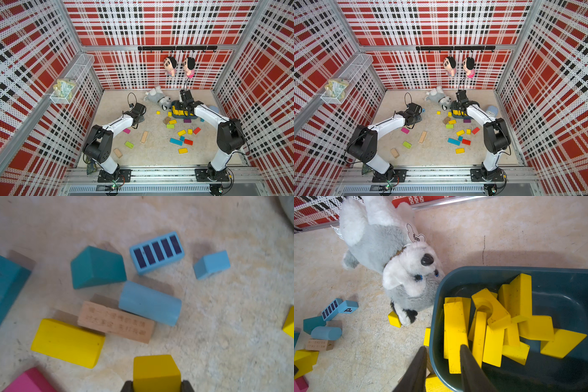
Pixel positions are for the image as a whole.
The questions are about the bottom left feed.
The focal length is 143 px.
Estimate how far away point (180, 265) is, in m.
0.176
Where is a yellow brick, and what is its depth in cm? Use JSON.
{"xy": [67, 343], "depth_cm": 13.7}
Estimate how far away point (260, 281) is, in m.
0.189
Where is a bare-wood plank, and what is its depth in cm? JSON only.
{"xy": [116, 322], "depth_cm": 14.6}
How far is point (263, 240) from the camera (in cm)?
19.5
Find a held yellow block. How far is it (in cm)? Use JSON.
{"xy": [155, 371], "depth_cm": 8.2}
